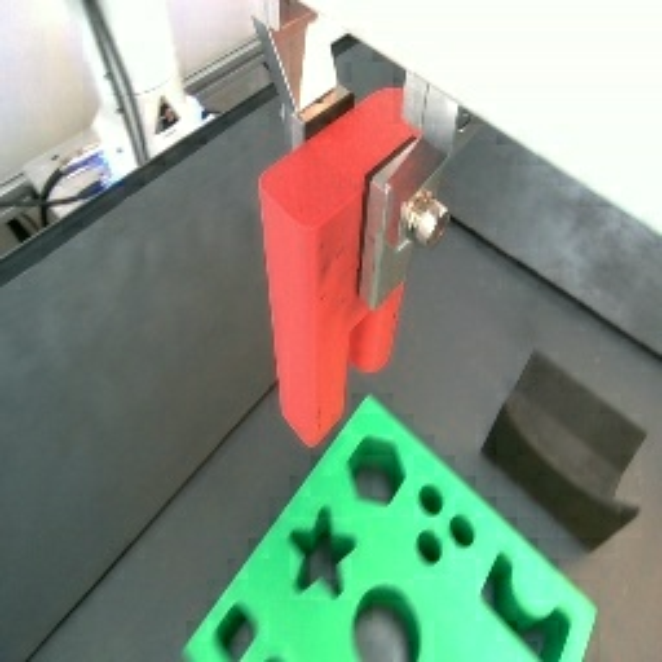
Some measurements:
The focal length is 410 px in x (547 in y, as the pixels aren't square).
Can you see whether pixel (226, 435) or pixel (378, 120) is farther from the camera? pixel (226, 435)
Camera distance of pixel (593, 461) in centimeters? 41.8 cm
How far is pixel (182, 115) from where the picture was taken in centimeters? 56.3 cm
